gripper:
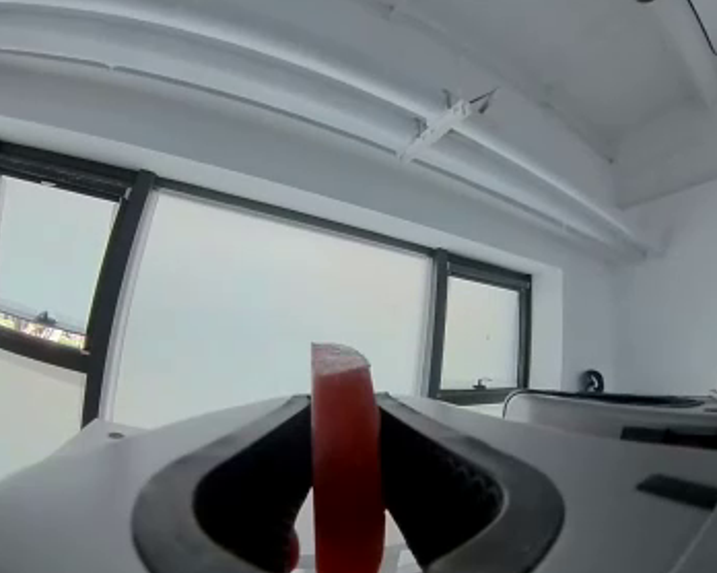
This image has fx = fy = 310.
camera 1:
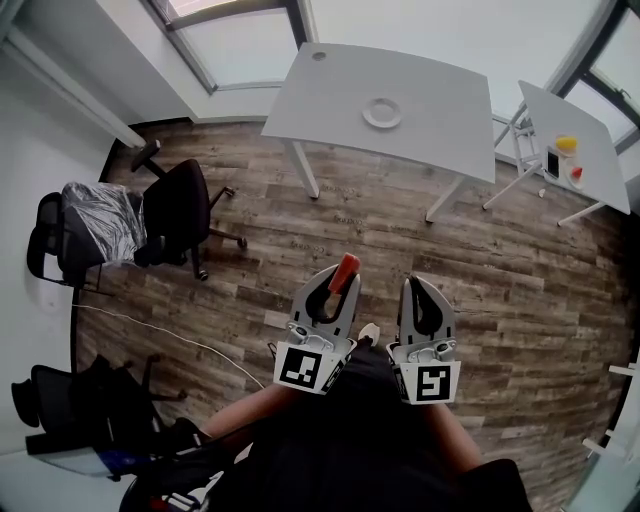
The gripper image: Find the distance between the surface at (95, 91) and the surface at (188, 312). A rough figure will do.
~104 cm
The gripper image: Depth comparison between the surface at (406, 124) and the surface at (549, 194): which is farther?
The surface at (549, 194)
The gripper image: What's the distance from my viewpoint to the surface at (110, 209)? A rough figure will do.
~120 cm
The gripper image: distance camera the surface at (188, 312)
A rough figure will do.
~132 cm
